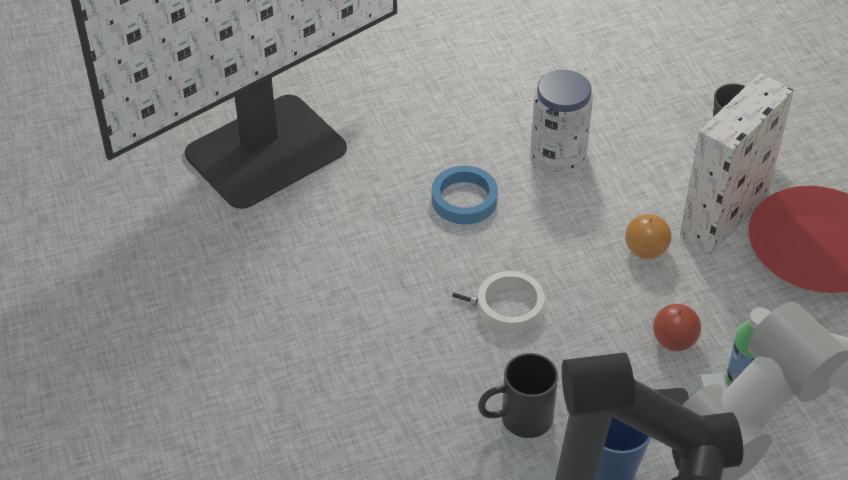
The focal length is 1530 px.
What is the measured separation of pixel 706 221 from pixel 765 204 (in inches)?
5.27

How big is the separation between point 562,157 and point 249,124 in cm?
48.9

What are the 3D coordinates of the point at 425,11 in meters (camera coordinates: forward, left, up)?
(2.669, -0.003, 0.398)

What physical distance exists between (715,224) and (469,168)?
392mm

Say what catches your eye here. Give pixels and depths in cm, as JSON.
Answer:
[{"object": "monitor", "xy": [213, 64], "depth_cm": 223.8}]

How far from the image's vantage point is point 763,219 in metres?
2.327

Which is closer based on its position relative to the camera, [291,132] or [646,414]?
[646,414]

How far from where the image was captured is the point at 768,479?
2040mm

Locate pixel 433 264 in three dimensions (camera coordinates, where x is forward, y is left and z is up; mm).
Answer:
(2289, -14, -37)

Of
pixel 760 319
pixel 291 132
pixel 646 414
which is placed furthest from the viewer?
pixel 291 132

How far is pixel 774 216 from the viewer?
233.6 cm

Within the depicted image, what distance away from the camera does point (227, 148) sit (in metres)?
2.435

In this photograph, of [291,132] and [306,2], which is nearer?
[306,2]

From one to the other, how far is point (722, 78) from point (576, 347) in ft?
2.057

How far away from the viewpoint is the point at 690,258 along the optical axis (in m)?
2.295

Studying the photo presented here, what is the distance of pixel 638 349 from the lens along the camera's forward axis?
2.183m

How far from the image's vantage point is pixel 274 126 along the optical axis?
242.8 cm

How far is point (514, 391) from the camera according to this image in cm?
201.7
